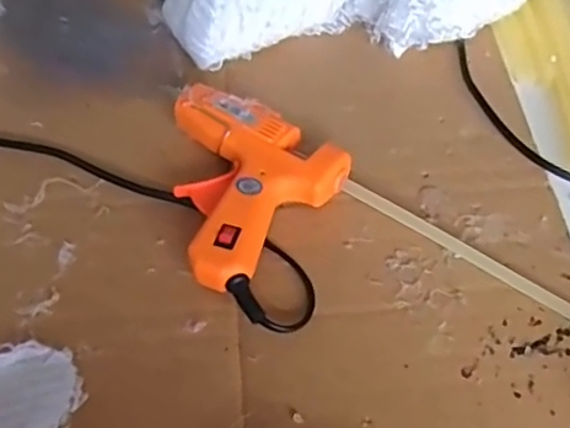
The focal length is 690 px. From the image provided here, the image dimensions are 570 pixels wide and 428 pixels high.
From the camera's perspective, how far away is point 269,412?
1.062ft

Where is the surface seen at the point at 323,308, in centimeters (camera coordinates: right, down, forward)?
(2.1, 5.1, 35.8)

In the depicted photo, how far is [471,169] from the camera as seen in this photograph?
0.423 metres

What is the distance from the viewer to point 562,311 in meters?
0.356

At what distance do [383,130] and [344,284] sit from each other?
0.122 m

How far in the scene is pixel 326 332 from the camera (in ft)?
1.147

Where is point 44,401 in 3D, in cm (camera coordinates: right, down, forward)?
(-11.4, 9.0, 31.9)

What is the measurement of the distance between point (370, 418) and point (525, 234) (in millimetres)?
146

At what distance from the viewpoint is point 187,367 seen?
0.337 m

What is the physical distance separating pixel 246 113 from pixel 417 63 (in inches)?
5.40

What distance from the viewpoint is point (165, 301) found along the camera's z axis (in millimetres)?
363

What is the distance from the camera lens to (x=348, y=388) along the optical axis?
332 mm

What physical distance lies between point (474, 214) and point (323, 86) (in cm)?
14.1

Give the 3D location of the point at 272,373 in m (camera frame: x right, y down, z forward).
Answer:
(-0.006, 0.081, 0.338)

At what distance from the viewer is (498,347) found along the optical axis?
13.56 inches

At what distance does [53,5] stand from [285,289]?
0.299 meters

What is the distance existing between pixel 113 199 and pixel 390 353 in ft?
0.609

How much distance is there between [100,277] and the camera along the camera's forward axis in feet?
1.222
